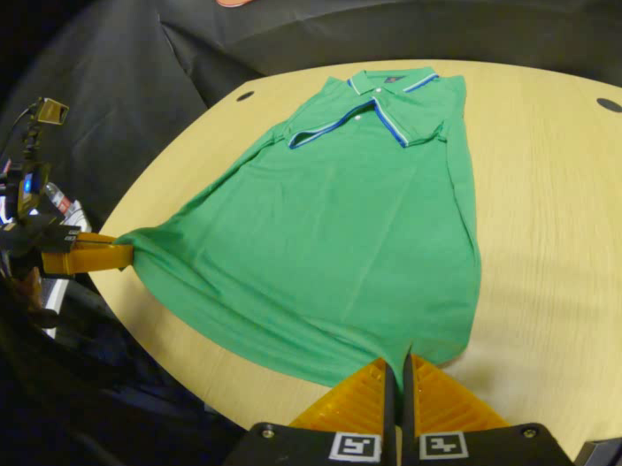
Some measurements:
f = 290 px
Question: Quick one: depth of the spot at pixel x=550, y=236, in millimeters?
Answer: 179 mm

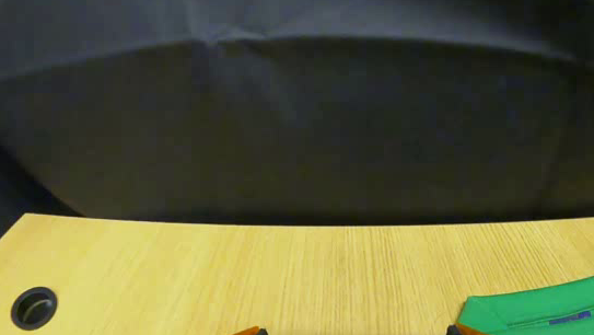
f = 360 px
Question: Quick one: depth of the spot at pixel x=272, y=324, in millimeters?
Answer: 215 mm

